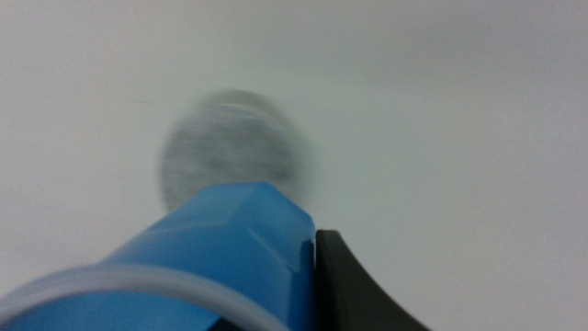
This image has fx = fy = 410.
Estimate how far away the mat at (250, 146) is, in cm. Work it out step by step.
Physical span ≈ 8.0 cm
Edge pixels: (162, 153), (303, 142)
Span in the image = √((303 − 162)² + (153 − 142)²) = 141 px
Depth = focal length × physical span / span in the image = 410 × 8.0 / 141 = 23.3 cm
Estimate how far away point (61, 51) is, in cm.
24.5
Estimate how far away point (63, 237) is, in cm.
24.9
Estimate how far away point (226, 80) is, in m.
0.23
